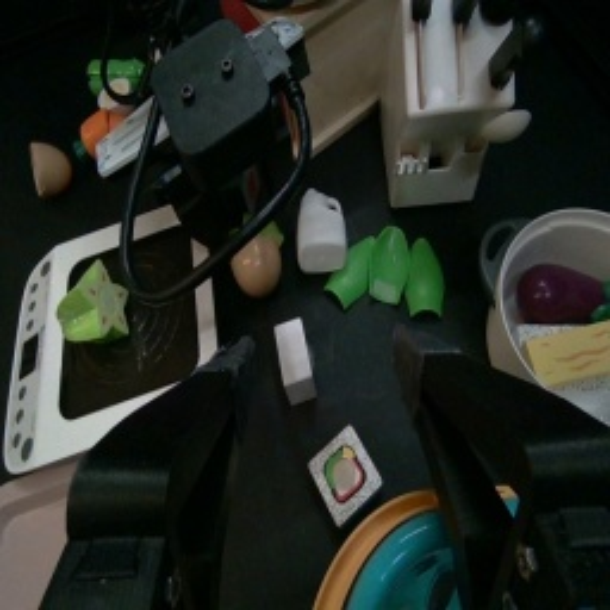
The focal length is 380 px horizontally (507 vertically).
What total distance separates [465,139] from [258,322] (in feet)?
0.63

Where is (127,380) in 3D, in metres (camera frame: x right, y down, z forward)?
(-0.135, 0.043, 0.279)

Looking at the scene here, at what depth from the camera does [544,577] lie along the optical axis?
0.07 m

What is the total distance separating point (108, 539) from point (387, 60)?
0.33m

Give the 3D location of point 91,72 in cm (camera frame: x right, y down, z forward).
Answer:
(-24.5, -19.7, 42.3)

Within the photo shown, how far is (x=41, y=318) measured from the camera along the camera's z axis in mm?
259

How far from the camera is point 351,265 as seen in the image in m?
0.32

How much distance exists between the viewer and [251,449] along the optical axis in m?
0.28

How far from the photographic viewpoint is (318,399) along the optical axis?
288 millimetres

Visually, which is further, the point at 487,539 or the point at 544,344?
the point at 544,344

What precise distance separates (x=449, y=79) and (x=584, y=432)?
0.21 m

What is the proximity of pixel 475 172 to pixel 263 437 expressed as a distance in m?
0.23

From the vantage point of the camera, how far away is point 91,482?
7.1 centimetres

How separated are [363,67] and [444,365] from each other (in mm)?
306

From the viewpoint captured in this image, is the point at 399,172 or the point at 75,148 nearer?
the point at 399,172

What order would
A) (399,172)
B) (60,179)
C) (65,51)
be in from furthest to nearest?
1. (65,51)
2. (60,179)
3. (399,172)

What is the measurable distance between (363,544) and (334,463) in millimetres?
113

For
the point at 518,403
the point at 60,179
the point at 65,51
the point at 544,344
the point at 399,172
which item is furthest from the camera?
the point at 65,51

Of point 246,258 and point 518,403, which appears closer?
point 518,403

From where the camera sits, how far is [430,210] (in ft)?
1.11

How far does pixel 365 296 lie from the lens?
315 mm

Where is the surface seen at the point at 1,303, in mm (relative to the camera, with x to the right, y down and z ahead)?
(-299, 0, 362)

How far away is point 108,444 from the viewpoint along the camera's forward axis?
78 mm
